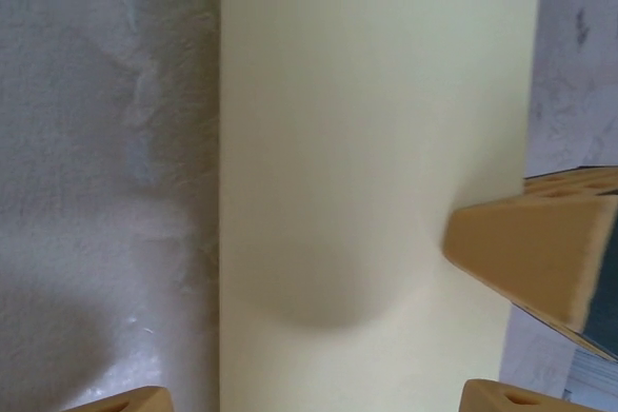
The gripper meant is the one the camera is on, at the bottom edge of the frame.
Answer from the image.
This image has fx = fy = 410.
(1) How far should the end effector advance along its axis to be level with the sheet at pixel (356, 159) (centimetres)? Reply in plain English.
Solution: The axial distance from the jaws to the sheet at pixel (356, 159) is 3.7cm.
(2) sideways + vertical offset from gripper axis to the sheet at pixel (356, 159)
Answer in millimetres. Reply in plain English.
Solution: To center the sheet at pixel (356, 159) on the tool axis, the gripper moves 11mm right and 46mm up.
